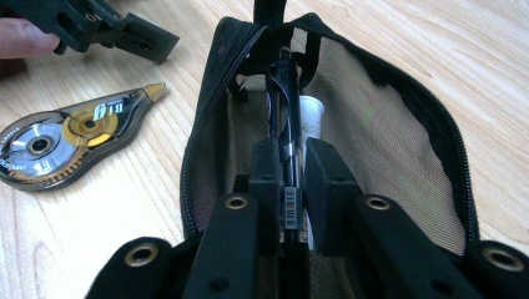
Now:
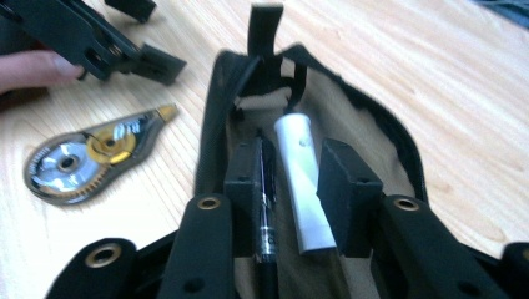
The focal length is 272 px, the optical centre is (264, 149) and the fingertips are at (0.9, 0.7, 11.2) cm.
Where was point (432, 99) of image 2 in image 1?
[451, 84]
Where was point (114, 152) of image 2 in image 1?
[93, 134]
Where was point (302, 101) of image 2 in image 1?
[313, 82]
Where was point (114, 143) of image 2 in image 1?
[94, 124]
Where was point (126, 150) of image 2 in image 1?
[107, 132]
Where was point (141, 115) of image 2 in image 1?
[126, 94]
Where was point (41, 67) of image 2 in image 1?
[11, 37]
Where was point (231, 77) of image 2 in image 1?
[233, 46]
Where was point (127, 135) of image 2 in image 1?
[109, 115]
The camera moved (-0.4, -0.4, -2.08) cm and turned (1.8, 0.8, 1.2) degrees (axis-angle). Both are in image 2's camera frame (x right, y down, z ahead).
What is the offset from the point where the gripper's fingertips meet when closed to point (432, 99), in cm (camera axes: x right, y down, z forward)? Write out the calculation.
Match in image 1: (451, 84)
Lens distortion: small
With the camera's turn undone = (451, 84) rotated by (-1.8, -0.8, -1.2) degrees = (443, 90)
Disparity in x = 443 - 432 = 11 px
Pixels from centre = 443 - 264 = 179 px
Depth = (focal length * move right - pixels from centre * move ahead) / disparity = (272 * (-0.4) - 179 * (-2.08)) / 11 = (-108.8 - (-372.32)) / 11 = 263.52 / 11 = 24.0 cm
Right of the camera ~ 15.0 cm
Down from the camera ~ -4.5 cm
Offset = (right, down, depth) - fingertips = (15.0, -4.5, 24.0) - (0.9, 0.7, 11.2) = (14.1, -5.2, 12.8) cm
Would closing now pinch that exact spot? no
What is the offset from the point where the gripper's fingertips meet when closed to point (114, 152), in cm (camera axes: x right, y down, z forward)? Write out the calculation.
Match in image 1: (93, 134)
Lens distortion: small
With the camera's turn undone = (93, 134) rotated by (-1.8, -0.8, -1.2) degrees = (88, 146)
Disparity in x = 88 - 114 = -26 px
Pixels from centre = 88 - 264 = -176 px
Depth = (focal length * move right - pixels from centre * move ahead) / disparity = (272 * (-0.4) - (-176) * (-2.08)) / (-26) = (-108.8 - 366.08) / (-26) = -474.88 / (-26) = 18.3 cm
Right of the camera = (x - centre x) * depth / focal length = (114 - 264) * 18.3 / 272 = -10.1 cm
Down from the camera = (y - centre y) * depth / focal length = (152 - 149) * 18.3 / 272 = 0.2 cm
Offset = (right, down, depth) - fingertips = (-10.1, 0.2, 18.3) - (0.9, 0.7, 11.2) = (-11.0, -0.5, 7.1) cm
Would closing now pinch that exact spot? no
